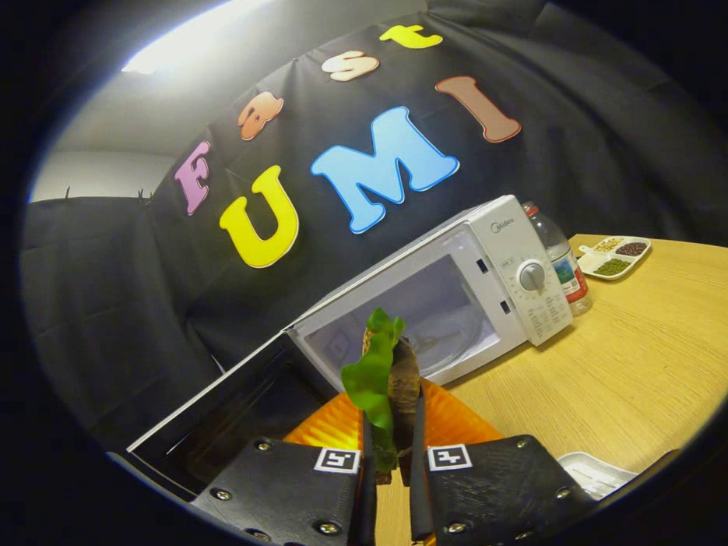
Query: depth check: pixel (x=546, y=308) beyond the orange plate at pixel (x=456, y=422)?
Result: Yes.
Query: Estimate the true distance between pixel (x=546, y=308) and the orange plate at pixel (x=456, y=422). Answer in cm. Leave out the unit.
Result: 29.0
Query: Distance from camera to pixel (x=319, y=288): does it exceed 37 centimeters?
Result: Yes.
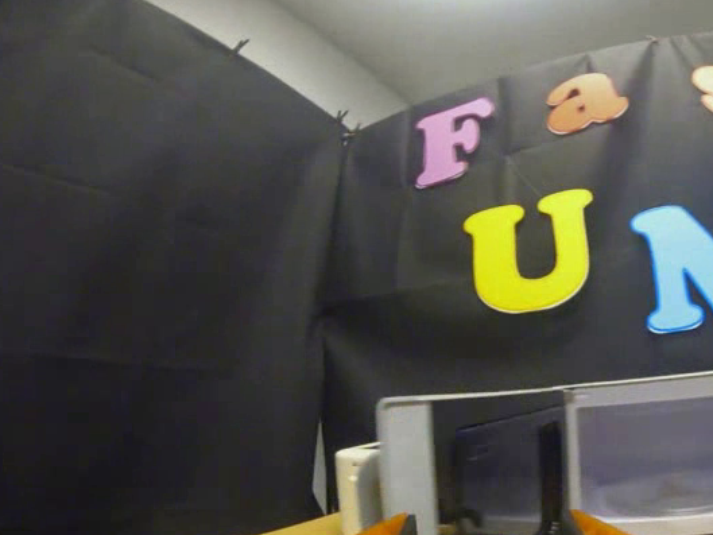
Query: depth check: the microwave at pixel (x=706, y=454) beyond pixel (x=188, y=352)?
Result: No.
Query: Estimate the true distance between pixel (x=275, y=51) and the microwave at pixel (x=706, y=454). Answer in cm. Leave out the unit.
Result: 240.6
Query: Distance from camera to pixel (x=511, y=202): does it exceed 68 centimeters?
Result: Yes.
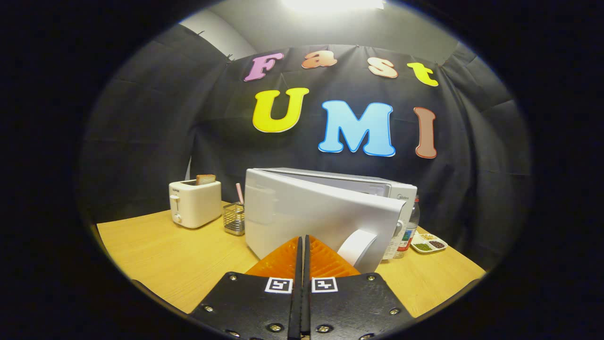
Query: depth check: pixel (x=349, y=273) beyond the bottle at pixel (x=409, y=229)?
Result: No.
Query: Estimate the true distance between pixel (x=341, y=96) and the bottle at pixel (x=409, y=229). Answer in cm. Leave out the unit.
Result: 71.3
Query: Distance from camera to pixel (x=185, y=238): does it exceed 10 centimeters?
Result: Yes.
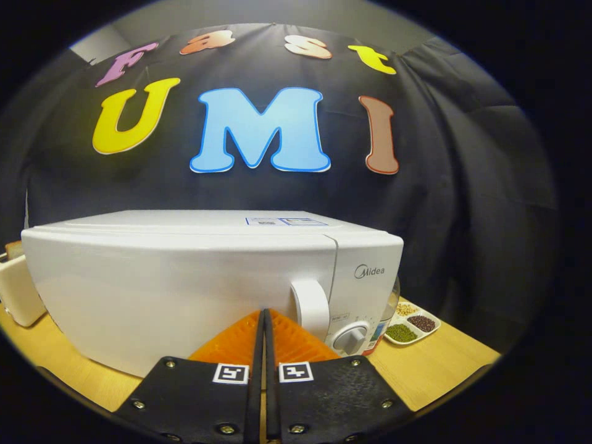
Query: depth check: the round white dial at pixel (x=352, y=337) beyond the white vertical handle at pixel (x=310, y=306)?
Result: Yes.
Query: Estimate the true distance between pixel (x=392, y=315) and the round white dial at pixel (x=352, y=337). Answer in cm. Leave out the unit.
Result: 9.8
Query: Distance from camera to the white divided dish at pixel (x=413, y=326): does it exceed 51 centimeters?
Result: No.
